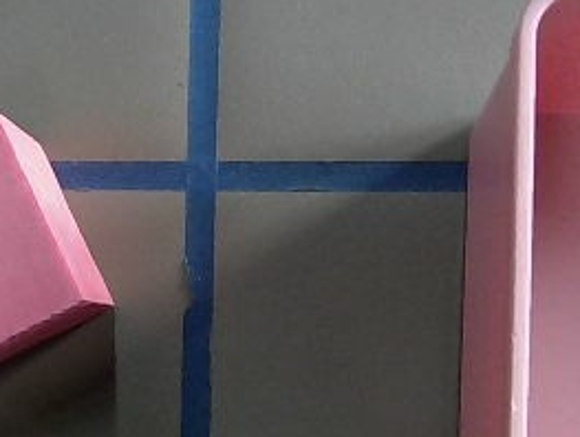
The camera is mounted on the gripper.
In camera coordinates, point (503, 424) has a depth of 25.0 cm.
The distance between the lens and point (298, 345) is 34.1 cm.
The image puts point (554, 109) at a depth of 34.4 cm.
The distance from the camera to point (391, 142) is 34.9 cm.
